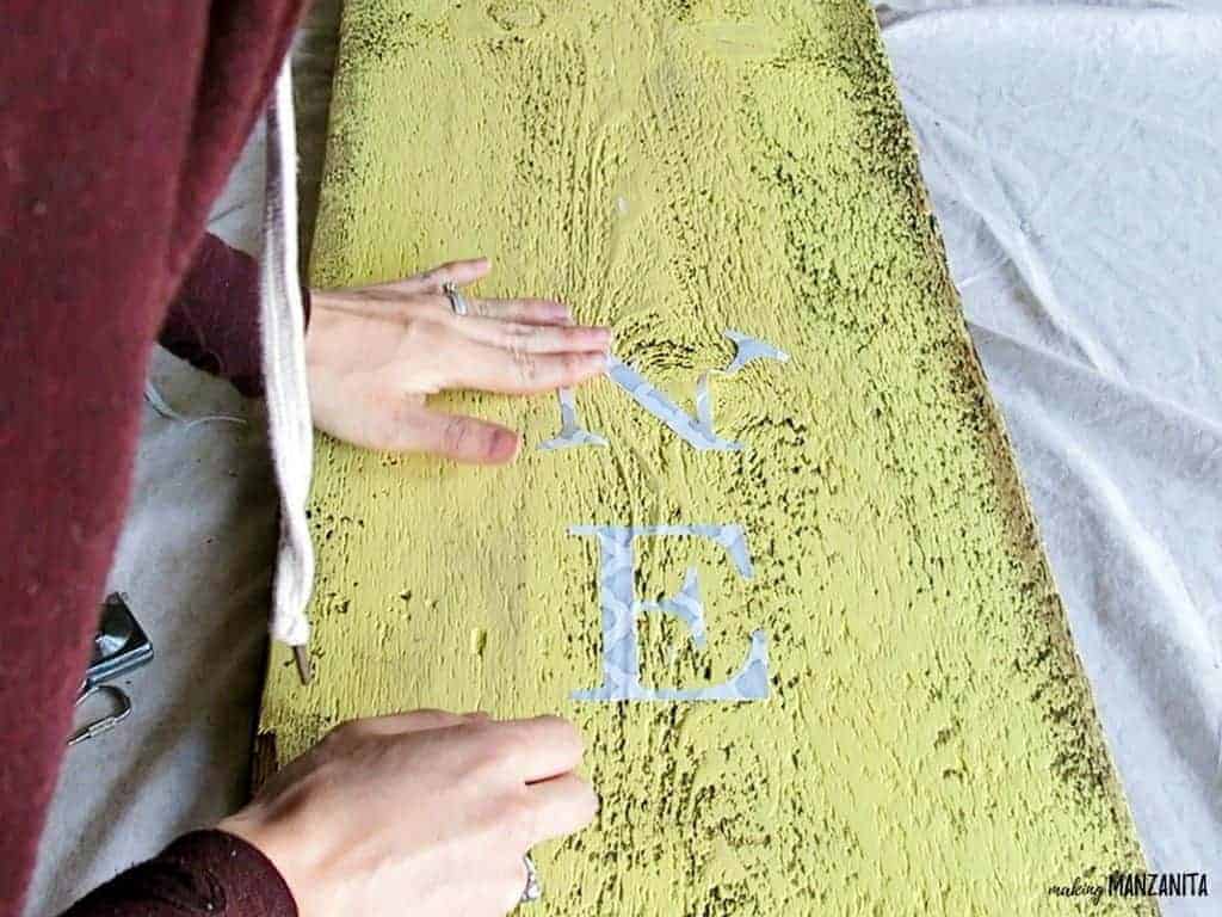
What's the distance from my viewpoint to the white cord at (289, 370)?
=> The camera is 95.3 cm from the white cord at (289, 370).
